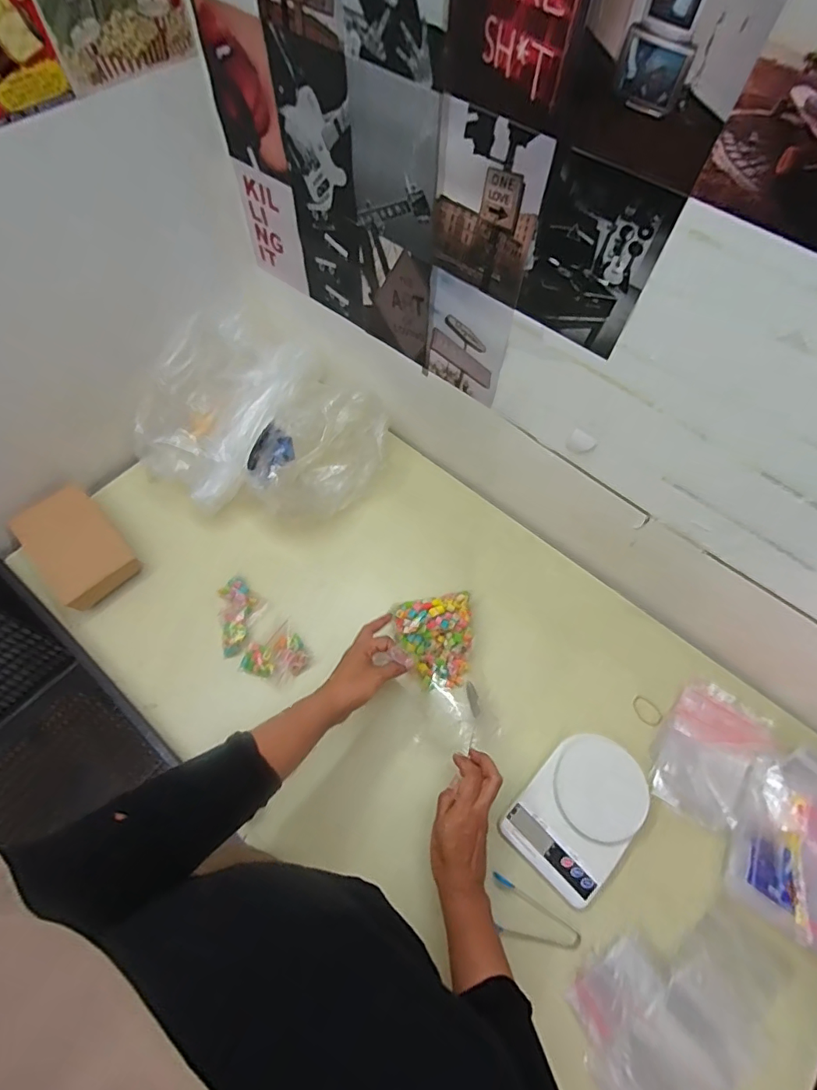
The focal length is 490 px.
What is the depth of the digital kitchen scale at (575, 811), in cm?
61.3
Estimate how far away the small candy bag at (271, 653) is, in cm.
70.0
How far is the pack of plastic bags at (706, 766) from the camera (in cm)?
64.2
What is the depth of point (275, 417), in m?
0.732
